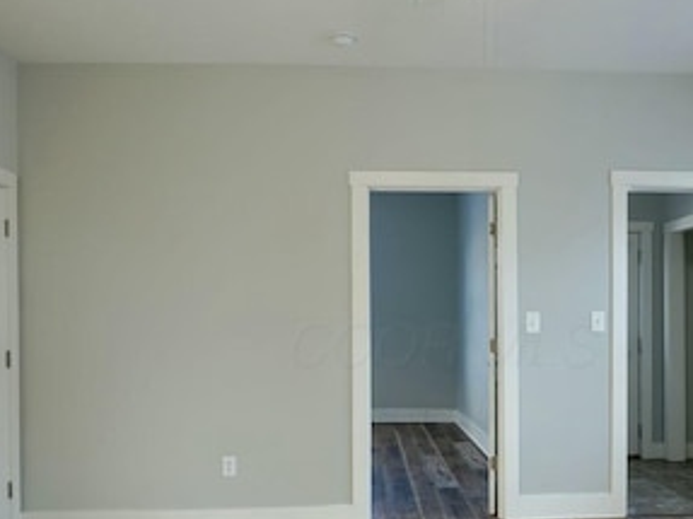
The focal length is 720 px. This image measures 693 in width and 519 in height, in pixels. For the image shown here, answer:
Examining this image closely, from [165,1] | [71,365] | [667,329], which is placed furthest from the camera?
[667,329]

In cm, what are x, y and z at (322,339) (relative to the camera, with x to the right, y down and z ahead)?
(-13, 48, 429)

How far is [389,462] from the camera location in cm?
617

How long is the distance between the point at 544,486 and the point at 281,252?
2.12m

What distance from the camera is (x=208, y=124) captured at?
4.44 meters

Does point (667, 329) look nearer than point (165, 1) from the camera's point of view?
No

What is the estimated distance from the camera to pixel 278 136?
14.5ft

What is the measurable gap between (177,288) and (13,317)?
2.91 ft

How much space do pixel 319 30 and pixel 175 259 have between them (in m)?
1.52

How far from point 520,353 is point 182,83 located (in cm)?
252

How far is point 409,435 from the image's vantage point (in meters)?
7.56

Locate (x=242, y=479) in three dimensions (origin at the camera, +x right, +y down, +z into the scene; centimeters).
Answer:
(-59, 129, 423)

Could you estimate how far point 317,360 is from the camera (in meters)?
4.27

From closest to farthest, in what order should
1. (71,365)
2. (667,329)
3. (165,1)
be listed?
(165,1)
(71,365)
(667,329)

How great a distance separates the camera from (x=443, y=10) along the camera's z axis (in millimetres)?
3593

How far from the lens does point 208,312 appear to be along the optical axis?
14.2 feet

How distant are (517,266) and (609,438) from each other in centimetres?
120

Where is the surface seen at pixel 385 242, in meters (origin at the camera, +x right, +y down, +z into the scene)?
(0.51, -0.18, 8.90)

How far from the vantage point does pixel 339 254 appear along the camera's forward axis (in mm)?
4323

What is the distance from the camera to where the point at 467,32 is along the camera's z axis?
151 inches

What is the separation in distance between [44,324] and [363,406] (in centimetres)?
187

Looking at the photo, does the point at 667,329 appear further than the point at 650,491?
Yes
